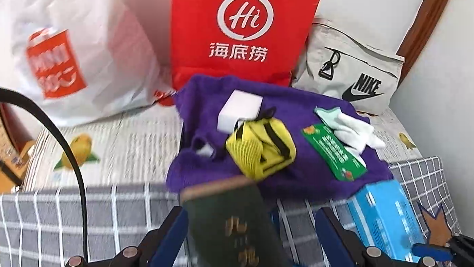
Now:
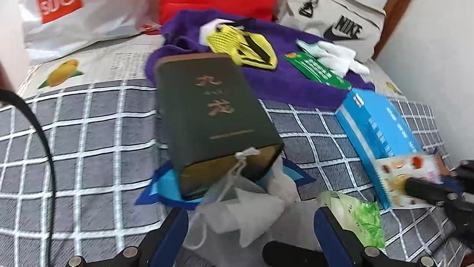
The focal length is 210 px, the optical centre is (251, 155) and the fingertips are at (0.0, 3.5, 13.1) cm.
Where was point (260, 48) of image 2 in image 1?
[280, 139]
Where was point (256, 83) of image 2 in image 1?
[276, 191]
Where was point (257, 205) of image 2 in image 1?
out of view
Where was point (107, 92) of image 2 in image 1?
[132, 202]
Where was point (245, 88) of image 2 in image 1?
[268, 228]
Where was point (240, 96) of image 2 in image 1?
[264, 239]
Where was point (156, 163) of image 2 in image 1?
out of view
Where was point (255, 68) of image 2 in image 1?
[276, 173]
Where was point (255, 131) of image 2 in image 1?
out of view
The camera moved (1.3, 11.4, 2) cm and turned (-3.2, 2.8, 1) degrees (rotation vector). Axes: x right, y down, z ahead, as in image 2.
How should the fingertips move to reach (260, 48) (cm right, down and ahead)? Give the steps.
Match in image 1: (280, 139)
Lens distortion: too large to triangulate
Depth ≈ 27.3 cm
Right of the camera ≈ 1.3 cm
Down from the camera ≈ -15.3 cm
From the fingertips = (right, down, depth) - fingertips = (1.3, -15.3, 27.3) - (0.0, 3.5, 13.1) = (1.3, -18.8, 14.2) cm
Between the fingers? no
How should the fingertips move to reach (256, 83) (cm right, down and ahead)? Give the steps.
Match in image 1: (276, 191)
Lens distortion: small
Without the rotation = (276, 191) rotated by (3.2, -2.8, -1) degrees = (266, 179)
Disparity in y = 179 - 83 = 96 px
Pixels from centre = 179 - 155 = 24 px
Depth = (focal length · move down - pixels from centre · move ahead) / disparity = (210 · 11.4 - 24 · 2) / 96 = (2394 - 48) / 96 = 2346 / 96 = 24.4 cm
Right of the camera ≈ 0.6 cm
Down from the camera ≈ -8.6 cm
From the fingertips = (right, down, depth) - fingertips = (0.6, -8.6, 24.4) - (0.0, 3.5, 13.1) = (0.6, -12.1, 11.3) cm
Between the fingers? no
